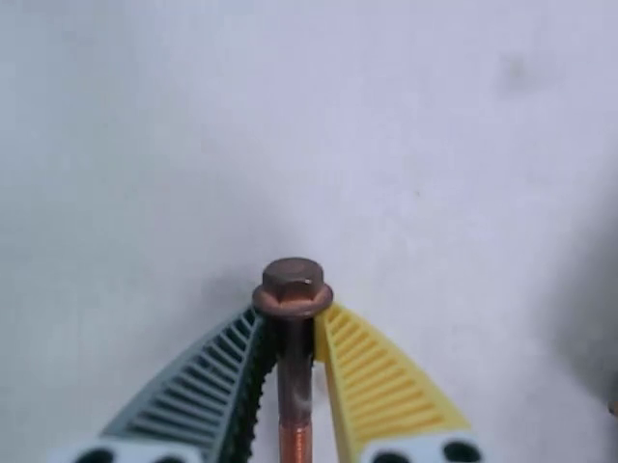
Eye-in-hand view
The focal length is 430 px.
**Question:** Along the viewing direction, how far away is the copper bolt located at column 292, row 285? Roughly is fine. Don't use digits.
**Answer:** Four inches.

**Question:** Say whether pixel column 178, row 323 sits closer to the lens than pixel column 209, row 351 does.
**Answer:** No.

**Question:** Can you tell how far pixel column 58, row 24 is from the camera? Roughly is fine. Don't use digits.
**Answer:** Five inches.

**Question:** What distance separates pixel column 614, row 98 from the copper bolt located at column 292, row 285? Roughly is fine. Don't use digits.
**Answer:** Five inches.

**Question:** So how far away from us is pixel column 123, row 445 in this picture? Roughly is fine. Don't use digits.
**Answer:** Three inches.

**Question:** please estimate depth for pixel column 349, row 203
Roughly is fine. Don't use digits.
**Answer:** Six inches.

